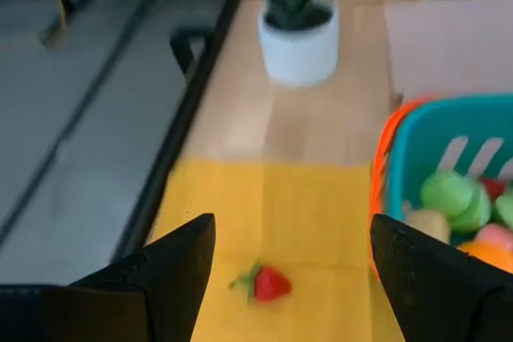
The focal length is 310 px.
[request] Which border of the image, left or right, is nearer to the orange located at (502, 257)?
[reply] right
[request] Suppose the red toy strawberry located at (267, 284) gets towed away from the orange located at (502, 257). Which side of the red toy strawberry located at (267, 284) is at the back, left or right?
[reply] right
